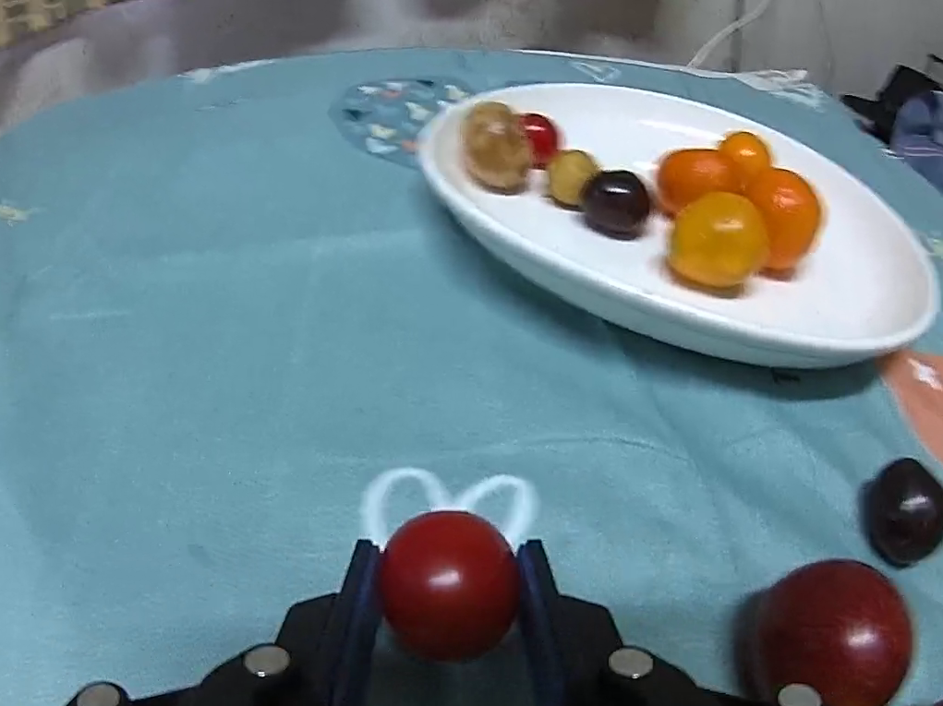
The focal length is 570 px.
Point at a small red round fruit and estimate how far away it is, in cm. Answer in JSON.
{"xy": [448, 598], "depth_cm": 10.4}
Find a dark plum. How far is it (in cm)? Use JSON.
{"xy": [906, 513], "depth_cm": 12.3}
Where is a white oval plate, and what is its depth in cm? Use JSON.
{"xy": [861, 285], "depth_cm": 21.6}
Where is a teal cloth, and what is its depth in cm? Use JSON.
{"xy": [168, 341], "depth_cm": 18.5}
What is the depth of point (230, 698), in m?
0.067
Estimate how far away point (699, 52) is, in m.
0.807
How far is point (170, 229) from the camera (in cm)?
23.7
